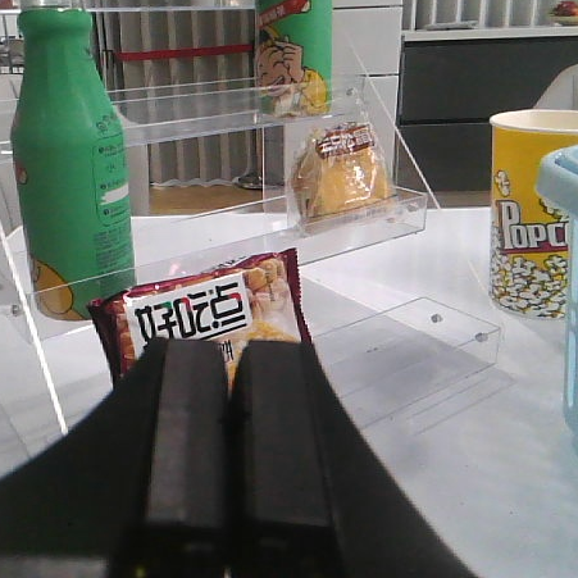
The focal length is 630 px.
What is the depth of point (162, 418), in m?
0.088
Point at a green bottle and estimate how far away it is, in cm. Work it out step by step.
Position in the image: (69, 168)
Edges: (12, 145), (123, 134)
Size in pixels = √((123 − 12)² + (145 − 134)²) = 112 px
Actual size ≈ 6.3 cm
Depth = focal length × actual size ÷ size in pixels = 630 × 6.3 ÷ 112 = 35.4 cm
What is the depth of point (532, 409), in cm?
45.5
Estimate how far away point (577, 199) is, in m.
0.327
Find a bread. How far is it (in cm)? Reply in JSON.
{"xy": [341, 176], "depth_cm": 50.2}
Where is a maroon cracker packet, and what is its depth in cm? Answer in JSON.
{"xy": [208, 314], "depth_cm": 37.5}
